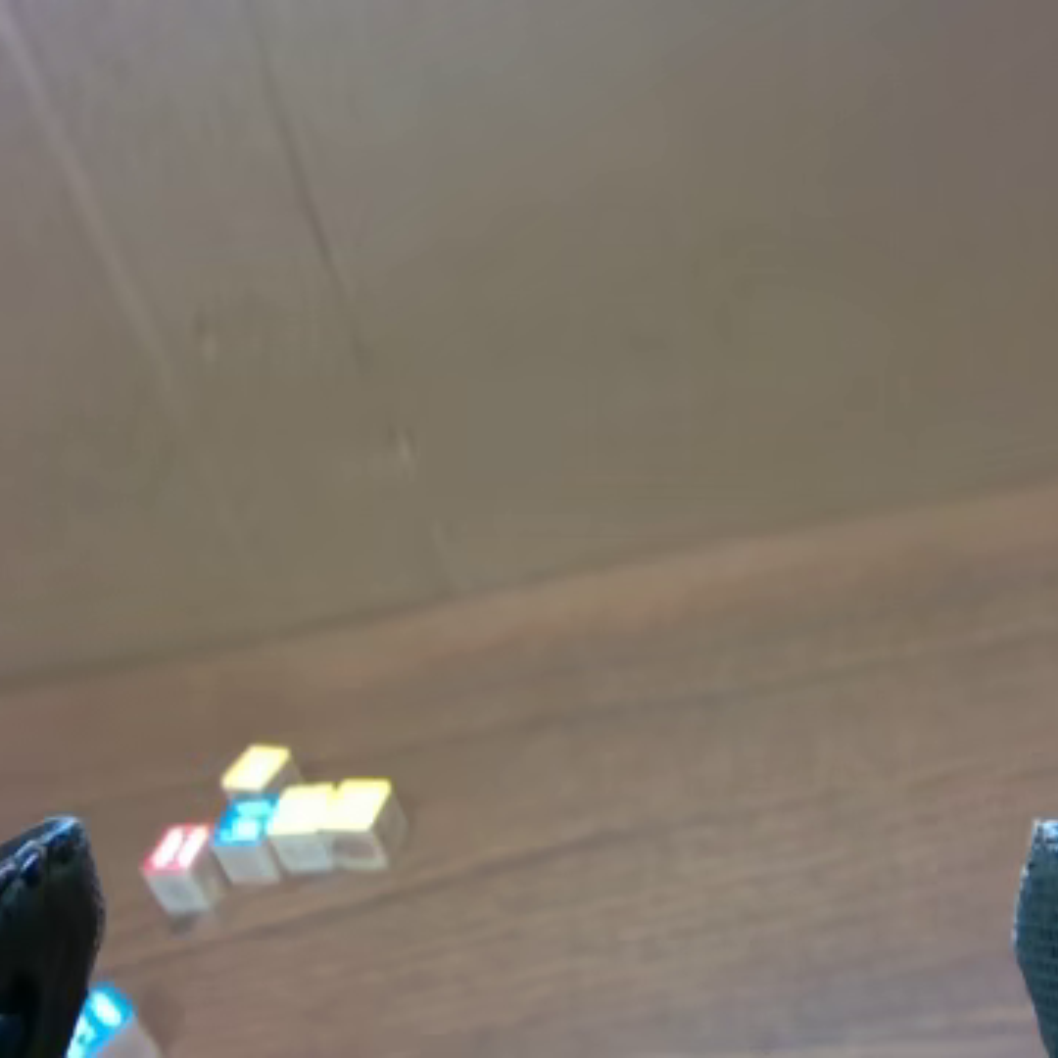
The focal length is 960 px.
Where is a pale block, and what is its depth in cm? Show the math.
Pixel: (362, 827)
Edge pixels: (364, 780), (364, 868)
Size in pixels = 868 − 780 = 88 px
Real size ≈ 4.3 cm
Depth = focal length × real size ÷ size in pixels = 960 × 4.3 ÷ 88 = 46.9 cm
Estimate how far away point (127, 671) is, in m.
0.743
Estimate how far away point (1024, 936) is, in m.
0.094
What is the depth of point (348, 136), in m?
0.562
